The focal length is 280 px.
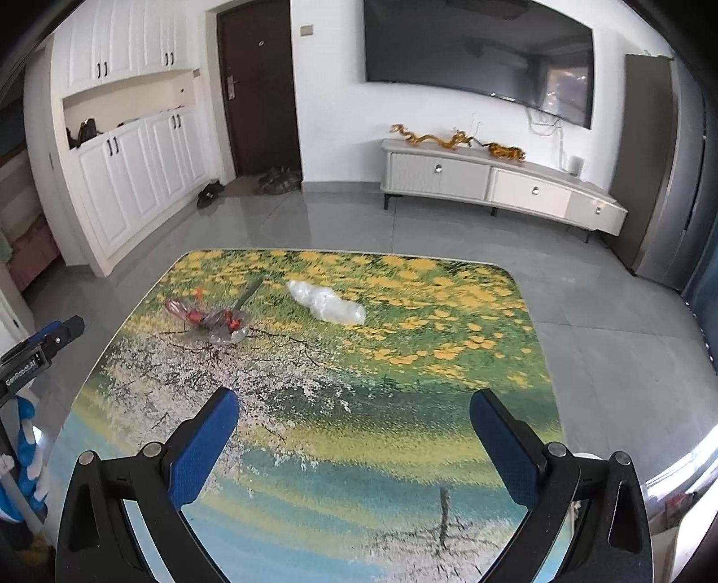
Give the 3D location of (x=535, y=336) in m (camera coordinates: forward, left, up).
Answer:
(0.287, -0.222, -0.029)

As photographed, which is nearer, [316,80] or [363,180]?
[316,80]

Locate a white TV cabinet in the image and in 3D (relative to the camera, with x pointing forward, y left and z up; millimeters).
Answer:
[494, 184], at (1344, -818, 753)

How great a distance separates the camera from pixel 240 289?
37.3 centimetres

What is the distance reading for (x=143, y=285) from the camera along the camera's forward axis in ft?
3.92

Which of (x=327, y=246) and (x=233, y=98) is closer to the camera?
(x=327, y=246)

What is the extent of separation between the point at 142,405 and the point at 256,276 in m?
0.24

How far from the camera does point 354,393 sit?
25.2 centimetres

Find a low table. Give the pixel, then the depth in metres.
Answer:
(404, 471), 0.195 metres

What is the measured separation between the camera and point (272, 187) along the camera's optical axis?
1.88m

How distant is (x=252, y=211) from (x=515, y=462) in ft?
6.47

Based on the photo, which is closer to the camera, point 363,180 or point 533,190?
point 533,190

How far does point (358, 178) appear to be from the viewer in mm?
1773

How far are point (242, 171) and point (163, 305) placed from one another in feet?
8.62

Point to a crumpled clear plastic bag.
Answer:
[328,306]

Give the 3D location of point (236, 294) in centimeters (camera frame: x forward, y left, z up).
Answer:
(36.4, 16.6, 2.6)

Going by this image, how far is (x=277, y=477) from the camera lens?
0.19 metres

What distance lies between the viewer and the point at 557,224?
159.5 cm

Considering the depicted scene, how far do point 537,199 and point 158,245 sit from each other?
2532 millimetres

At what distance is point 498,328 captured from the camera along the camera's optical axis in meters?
0.30
